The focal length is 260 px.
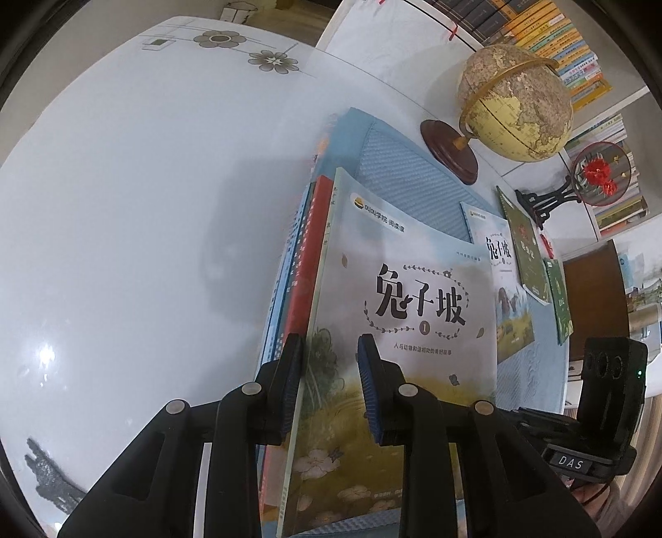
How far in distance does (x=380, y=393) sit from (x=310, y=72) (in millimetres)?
400

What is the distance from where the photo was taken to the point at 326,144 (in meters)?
0.243

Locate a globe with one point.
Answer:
(517,99)

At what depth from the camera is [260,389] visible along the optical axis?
0.075 m

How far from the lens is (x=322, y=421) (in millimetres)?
112

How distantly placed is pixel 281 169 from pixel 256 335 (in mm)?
146

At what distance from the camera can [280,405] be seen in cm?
7.1

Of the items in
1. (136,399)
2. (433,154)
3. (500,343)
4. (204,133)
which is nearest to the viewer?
(136,399)

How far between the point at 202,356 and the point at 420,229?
18.7cm

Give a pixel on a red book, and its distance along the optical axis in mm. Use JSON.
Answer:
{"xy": [306, 265], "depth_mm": 131}

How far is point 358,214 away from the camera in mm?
160

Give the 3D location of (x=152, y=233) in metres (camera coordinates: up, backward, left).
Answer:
(0.031, -0.155, 0.131)

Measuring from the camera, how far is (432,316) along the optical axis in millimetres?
170

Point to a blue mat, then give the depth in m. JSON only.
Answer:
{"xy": [414, 182], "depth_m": 0.280}

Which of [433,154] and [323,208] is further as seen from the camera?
[433,154]

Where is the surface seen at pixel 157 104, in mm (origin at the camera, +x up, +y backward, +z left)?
(182, -177, 183)

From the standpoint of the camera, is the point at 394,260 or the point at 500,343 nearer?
the point at 394,260

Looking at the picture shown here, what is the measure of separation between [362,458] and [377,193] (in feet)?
0.751

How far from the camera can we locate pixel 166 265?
0.154 metres

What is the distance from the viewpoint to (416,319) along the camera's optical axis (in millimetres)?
163
